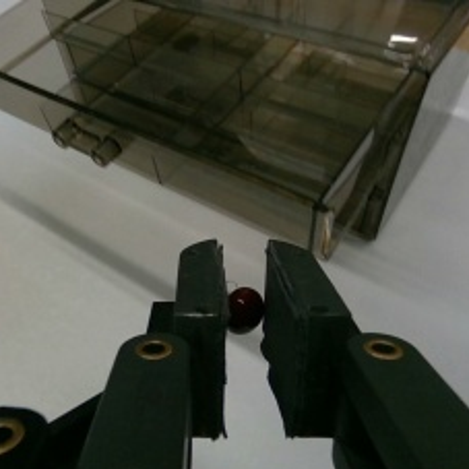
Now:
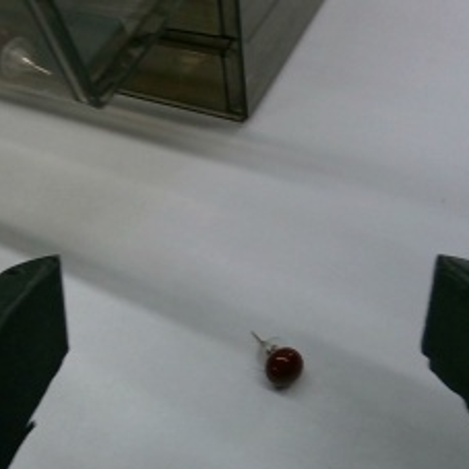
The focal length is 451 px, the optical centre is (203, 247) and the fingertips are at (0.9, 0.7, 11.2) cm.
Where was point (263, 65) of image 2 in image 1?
[393, 203]
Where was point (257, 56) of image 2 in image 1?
[392, 199]
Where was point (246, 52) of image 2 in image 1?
[390, 199]
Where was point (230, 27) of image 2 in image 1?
[383, 184]
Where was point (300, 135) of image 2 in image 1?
[415, 259]
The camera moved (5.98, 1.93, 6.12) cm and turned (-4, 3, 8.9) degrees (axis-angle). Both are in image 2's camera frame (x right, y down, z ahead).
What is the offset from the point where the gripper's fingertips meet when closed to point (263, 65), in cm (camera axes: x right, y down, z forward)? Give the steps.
In image 1: (393, 203)
Lens distortion: small
With the camera's turn undone = (393, 203) rotated by (4, -3, -8.9) degrees = (356, 145)
Shift in x = 356 - 263 = 93 px
Pixels from centre = 356 - 203 = 153 px
Depth = (focal length * move right - pixels from centre * move ahead) / shift = (451 * 5.98 - 153 * 6.12) / 93 = (2696.98 - 936.36) / 93 = 1760.62 / 93 = 18.9 cm
Right of the camera = (x - centre x) * depth / focal length = (263 - 203) * 18.9 / 451 = 2.5 cm
Down from the camera = (y - centre y) * depth / focal length = (65 - 247) * 18.9 / 451 = -7.6 cm
From the fingertips = (right, down, depth) - fingertips = (2.5, -7.6, 18.9) - (0.9, 0.7, 11.2) = (1.6, -8.3, 7.7) cm
Between the fingers? no
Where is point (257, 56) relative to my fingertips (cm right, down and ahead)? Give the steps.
In image 1: (392, 199)
Lens distortion: small
With the camera's turn undone = (392, 199) rotated by (4, -3, -8.9) degrees = (355, 141)
Shift in x = 355 - 257 = 98 px
Pixels from centre = 355 - 203 = 152 px
Depth = (focal length * move right - pixels from centre * move ahead) / shift = (451 * 5.98 - 152 * 6.12) / 98 = (2696.98 - 930.24) / 98 = 1766.74 / 98 = 18.0 cm
Right of the camera = (x - centre x) * depth / focal length = (257 - 203) * 18.0 / 451 = 2.2 cm
Down from the camera = (y - centre y) * depth / focal length = (56 - 247) * 18.0 / 451 = -7.6 cm
From the fingertips = (right, down, depth) - fingertips = (2.2, -7.6, 18.0) - (0.9, 0.7, 11.2) = (1.3, -8.3, 6.8) cm
Between the fingers? no
